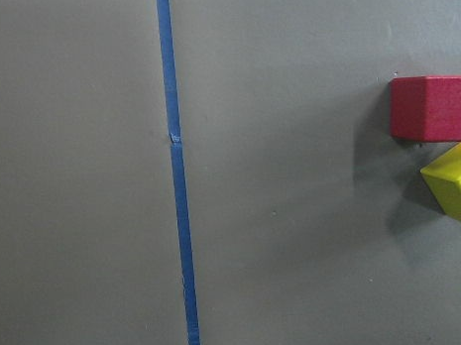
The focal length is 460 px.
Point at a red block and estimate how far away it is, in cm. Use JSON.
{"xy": [434, 107], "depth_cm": 31.5}
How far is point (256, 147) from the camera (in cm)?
34.3
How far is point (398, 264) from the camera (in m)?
0.355
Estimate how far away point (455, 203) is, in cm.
33.6
